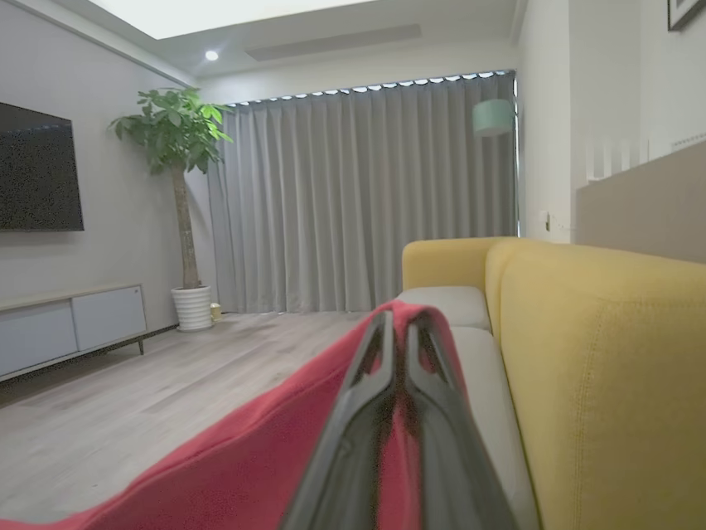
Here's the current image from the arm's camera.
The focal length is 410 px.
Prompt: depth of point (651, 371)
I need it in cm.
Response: About 43.5 cm

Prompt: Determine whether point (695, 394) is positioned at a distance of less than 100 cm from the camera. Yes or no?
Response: Yes

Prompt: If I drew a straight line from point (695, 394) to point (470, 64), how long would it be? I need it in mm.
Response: About 3839 mm

